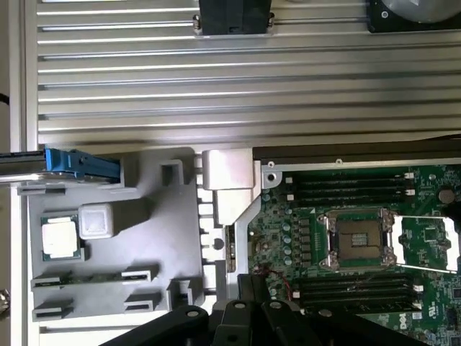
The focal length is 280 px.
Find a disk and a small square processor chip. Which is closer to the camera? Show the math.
Disk: at (18, 177), depth ≈ 22.0 cm
Small square processor chip: at (59, 238), depth ≈ 34.8 cm
Depths: 22.0 < 34.8
Closer to the camera: disk
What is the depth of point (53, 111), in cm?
37.7
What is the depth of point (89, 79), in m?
0.379
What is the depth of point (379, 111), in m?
0.382
